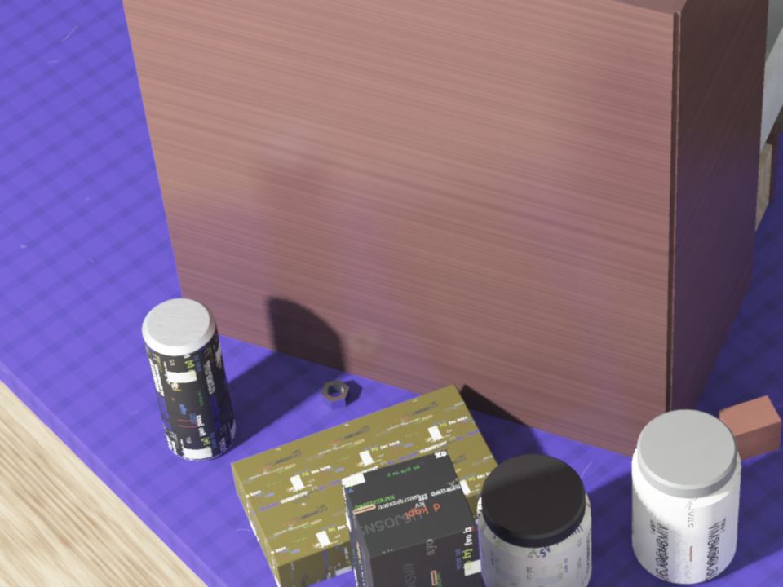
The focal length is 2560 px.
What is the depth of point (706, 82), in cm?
165.8
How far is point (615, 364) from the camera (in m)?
1.817
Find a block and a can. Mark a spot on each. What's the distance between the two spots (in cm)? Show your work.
Block: pixel (754, 426), depth: about 186.2 cm
Can: pixel (189, 378), depth: about 183.9 cm
Gap in the image plane: about 41.0 cm
Depth gap = 186.2 - 183.9 = 2.3 cm
Straight-line distance = sqrt(gap in the image plane^2 + depth gap^2) = sqrt(41.0^2 + 2.3^2) = 41.1 cm
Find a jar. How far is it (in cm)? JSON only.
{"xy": [534, 524], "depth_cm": 174.4}
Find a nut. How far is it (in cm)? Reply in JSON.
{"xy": [335, 389], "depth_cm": 194.8}
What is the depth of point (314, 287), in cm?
189.8
